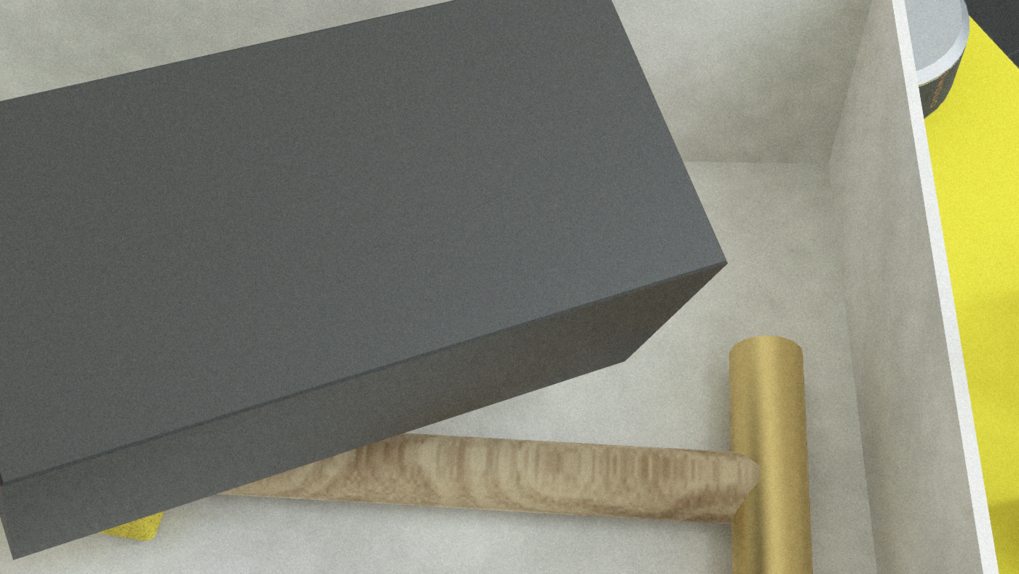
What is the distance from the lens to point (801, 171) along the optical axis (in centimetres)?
64.3

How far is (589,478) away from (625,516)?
21mm

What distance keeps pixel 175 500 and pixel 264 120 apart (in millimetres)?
121

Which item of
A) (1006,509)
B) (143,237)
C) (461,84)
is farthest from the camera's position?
(1006,509)

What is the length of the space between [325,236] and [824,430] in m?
0.235

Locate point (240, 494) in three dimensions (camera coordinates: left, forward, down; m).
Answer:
(0.094, 0.552, 0.073)

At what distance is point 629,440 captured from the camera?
0.574 meters

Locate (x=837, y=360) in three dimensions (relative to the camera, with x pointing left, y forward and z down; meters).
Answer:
(-0.123, 0.593, 0.028)

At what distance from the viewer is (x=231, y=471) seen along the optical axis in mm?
461

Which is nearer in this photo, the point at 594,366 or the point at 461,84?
the point at 461,84

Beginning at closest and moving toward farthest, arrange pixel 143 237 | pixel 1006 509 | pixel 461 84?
pixel 143 237 → pixel 461 84 → pixel 1006 509

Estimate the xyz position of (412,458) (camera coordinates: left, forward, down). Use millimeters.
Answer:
(33, 541, 59)

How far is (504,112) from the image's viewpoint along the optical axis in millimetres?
448

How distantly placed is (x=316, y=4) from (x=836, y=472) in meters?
0.253

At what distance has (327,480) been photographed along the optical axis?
1.779 feet

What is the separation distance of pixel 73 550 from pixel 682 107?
28.1 centimetres

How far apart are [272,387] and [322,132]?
0.074m

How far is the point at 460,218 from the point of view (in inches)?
17.06

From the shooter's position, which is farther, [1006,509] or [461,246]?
[1006,509]

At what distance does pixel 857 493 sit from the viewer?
562mm

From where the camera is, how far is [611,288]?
43.8cm

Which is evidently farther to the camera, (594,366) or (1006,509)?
(1006,509)

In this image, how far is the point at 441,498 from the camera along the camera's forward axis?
1.783ft
